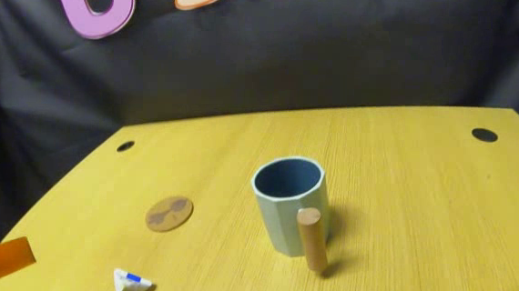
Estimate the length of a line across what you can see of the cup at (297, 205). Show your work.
Real size ~ 6.6 cm
Opposite edges: (261, 211), (326, 201)
Size in pixels = sqrt((326 - 261)**2 + (211 - 201)**2) = 66 px
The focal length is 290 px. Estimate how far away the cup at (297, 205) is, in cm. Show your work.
Distance = focal length * real size / size in pixels = 290 * 6.6 / 66 = 29.0 cm
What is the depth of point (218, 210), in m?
0.42
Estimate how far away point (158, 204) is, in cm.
45.5
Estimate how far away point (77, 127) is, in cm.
71.3
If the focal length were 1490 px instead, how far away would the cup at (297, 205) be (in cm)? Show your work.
Distance = focal length * real size / size in pixels = 1490 * 6.6 / 66 = 149.0 cm
